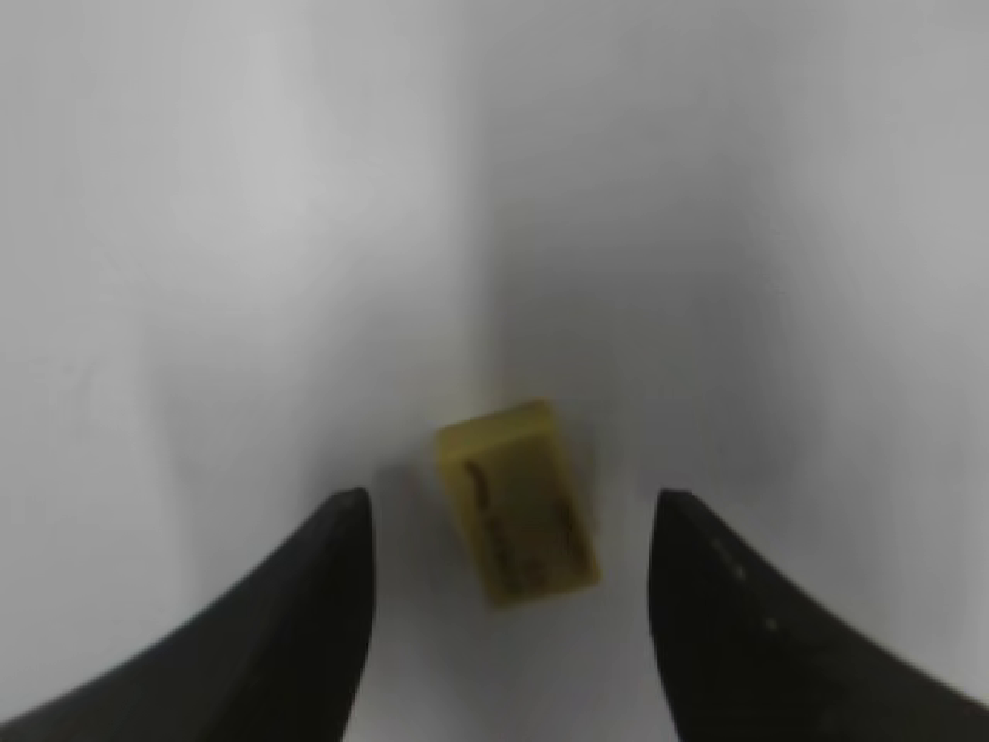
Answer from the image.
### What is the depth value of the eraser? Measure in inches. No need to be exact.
5

